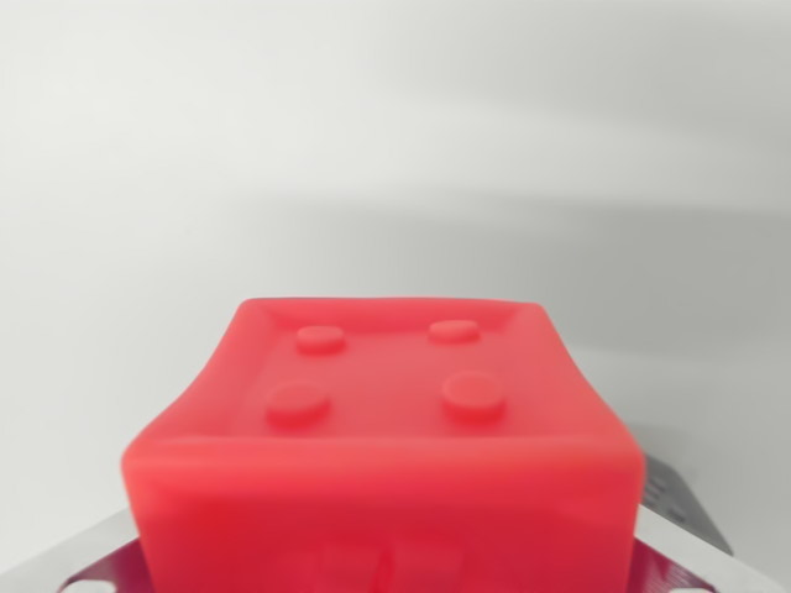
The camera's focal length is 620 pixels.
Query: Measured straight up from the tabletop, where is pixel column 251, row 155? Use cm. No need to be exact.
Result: around 0 centimetres
